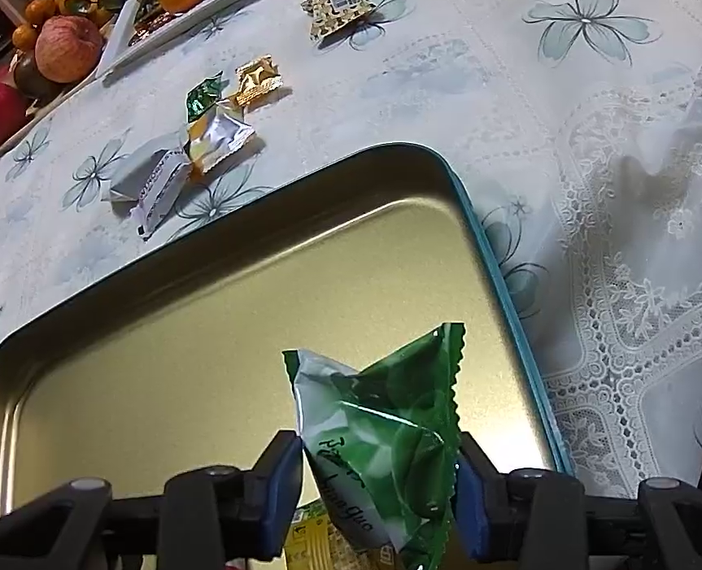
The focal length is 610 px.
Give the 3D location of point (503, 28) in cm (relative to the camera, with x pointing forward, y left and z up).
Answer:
(33.9, -9.2, 15.7)

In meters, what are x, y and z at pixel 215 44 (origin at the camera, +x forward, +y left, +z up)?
(0.507, 0.123, 0.216)

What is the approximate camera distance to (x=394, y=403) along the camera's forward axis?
0.129 meters

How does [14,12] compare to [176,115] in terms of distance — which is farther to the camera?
[14,12]

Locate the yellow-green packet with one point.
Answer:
(344, 567)

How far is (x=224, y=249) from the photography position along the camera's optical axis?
0.308 metres

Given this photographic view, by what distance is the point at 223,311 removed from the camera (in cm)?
30.4

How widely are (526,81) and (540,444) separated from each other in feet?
0.652

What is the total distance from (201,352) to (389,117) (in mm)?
167

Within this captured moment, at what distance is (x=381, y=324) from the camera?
25.8 cm

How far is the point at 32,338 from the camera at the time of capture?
1.088ft

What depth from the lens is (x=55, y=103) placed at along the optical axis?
23.83 inches

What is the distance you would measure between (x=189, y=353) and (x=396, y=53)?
9.00 inches

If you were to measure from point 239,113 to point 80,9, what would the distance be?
445 mm

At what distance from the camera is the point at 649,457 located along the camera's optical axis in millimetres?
221

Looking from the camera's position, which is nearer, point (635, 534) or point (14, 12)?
point (635, 534)

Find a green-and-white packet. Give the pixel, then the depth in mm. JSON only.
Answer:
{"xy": [383, 438], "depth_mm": 124}

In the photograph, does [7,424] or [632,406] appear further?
[7,424]

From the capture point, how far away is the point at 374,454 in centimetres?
12.3
